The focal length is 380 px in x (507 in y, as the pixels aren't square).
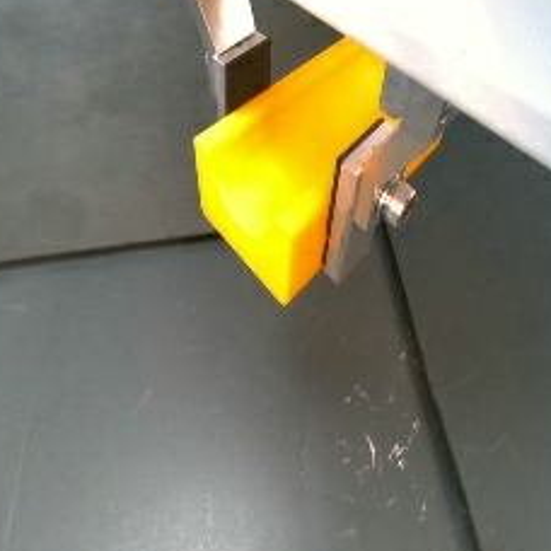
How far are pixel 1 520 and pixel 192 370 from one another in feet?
0.399

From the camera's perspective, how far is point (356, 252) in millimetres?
131

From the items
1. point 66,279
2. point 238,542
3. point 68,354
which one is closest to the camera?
point 238,542

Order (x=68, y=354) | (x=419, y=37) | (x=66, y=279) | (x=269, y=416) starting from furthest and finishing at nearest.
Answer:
(x=66, y=279), (x=68, y=354), (x=269, y=416), (x=419, y=37)

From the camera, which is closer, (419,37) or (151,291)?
(419,37)

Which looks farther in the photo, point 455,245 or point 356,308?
point 356,308

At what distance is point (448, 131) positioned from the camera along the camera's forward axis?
0.850ft

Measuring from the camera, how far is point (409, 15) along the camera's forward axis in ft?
0.233

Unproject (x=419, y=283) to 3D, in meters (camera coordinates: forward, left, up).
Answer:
(0.247, -0.093, -0.004)

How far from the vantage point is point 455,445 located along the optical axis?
0.676 ft

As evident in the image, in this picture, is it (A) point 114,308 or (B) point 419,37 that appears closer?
(B) point 419,37

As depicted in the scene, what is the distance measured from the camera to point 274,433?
22.5cm

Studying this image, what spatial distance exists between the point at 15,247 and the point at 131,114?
117mm

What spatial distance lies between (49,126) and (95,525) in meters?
0.202

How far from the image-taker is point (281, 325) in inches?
10.10

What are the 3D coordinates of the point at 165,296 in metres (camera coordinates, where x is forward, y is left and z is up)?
(0.269, 0.079, -0.011)

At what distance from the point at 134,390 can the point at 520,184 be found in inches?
9.77

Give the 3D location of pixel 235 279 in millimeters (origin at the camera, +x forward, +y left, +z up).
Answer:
(274, 29, -2)

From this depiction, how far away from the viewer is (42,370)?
0.809ft

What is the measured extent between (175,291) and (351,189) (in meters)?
0.188

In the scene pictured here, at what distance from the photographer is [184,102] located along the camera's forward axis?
265 mm

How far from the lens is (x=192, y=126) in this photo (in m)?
0.268

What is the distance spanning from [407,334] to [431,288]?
28 mm
